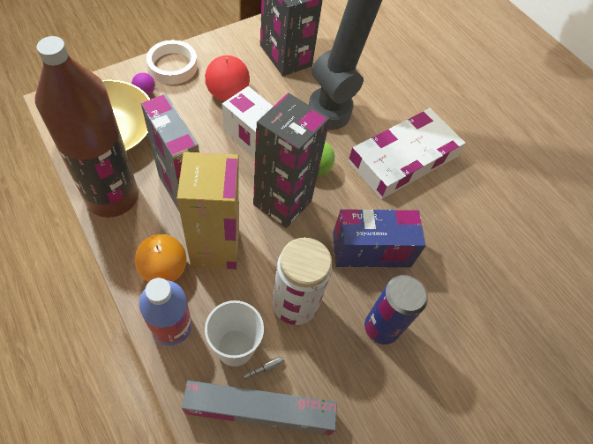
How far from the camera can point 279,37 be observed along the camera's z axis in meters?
0.934

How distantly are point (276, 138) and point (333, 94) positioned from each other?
9.11 inches

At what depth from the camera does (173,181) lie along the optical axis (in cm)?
73.5

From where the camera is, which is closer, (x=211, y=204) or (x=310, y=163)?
(x=211, y=204)

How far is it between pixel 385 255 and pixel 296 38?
0.436 meters

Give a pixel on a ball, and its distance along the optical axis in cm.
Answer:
(144, 83), 90.1 cm

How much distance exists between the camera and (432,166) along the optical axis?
0.891 m

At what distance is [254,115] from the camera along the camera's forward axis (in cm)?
84.1

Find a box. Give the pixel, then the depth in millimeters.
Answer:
(259, 408), 636 millimeters

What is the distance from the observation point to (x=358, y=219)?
0.755 m

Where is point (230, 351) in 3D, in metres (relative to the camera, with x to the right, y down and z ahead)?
(-0.093, 0.183, 0.709)

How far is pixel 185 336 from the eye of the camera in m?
0.708

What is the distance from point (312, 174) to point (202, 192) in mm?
211

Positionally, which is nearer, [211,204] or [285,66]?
[211,204]

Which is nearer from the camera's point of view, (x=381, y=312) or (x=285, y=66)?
(x=381, y=312)

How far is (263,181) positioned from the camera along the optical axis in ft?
2.490

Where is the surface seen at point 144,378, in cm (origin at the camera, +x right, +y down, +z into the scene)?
(-47.4, 48.8, 154.9)

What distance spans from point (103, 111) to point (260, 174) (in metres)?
0.238

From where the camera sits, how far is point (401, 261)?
786mm
